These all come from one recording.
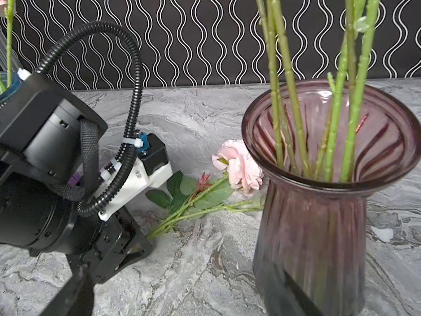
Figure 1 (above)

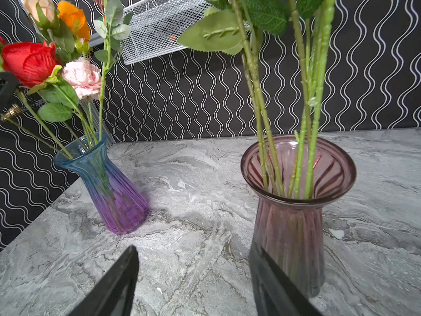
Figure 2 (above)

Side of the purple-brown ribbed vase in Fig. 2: left.
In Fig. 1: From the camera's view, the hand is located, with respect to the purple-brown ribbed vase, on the left.
